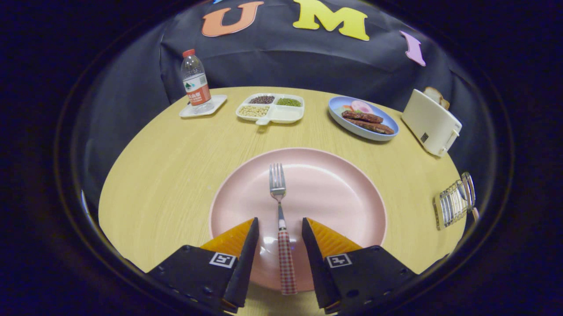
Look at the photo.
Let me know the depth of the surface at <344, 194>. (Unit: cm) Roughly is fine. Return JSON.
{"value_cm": 17}
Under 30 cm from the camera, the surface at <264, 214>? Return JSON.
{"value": true}
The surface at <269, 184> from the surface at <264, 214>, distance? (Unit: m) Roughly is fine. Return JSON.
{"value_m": 0.04}
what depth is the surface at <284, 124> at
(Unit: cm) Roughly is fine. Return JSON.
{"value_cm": 30}
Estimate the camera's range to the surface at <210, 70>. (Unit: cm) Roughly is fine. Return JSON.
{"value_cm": 48}
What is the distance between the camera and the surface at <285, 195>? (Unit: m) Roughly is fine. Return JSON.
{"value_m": 0.17}
